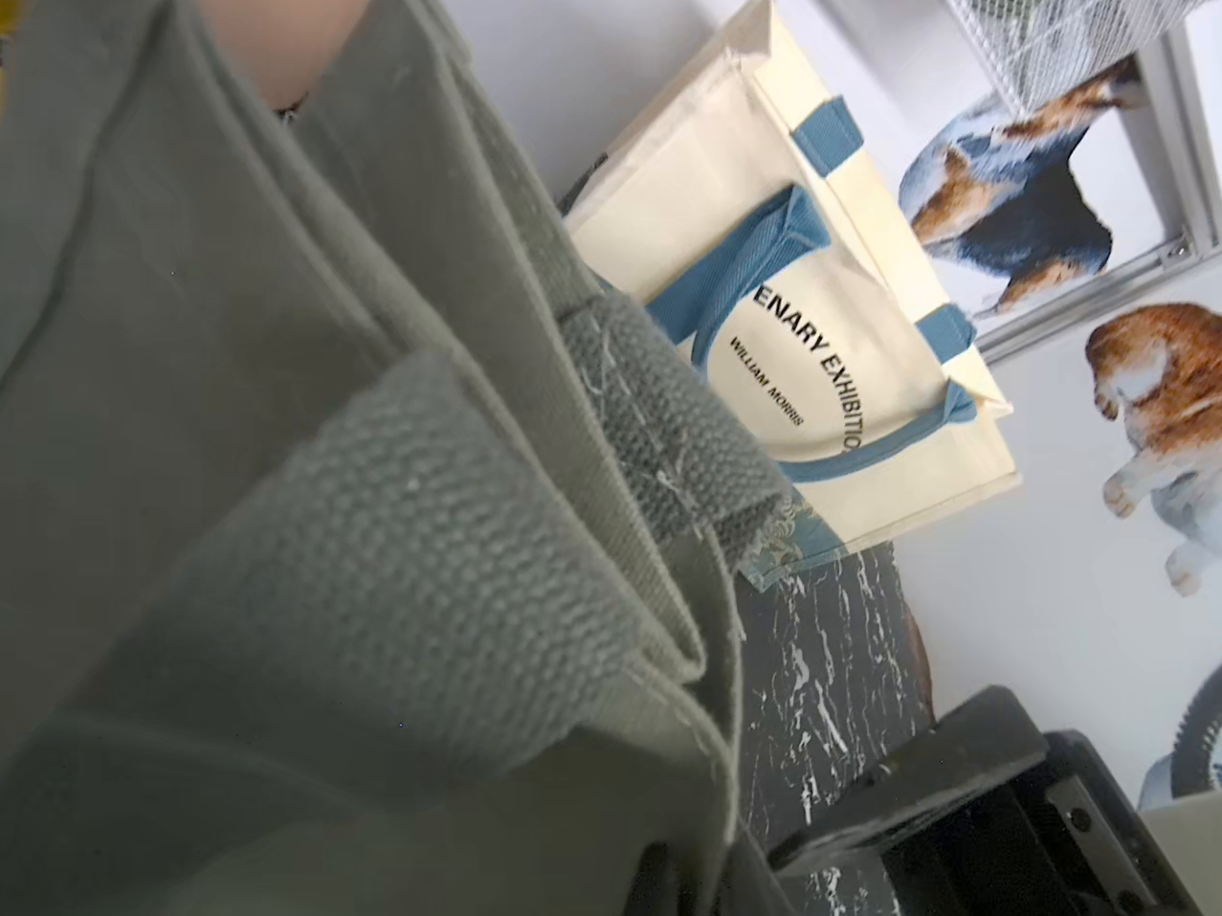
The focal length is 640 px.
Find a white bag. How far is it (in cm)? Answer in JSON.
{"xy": [737, 215], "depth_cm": 36.6}
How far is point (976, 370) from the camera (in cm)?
50.1
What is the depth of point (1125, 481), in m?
0.735
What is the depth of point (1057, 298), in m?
0.788
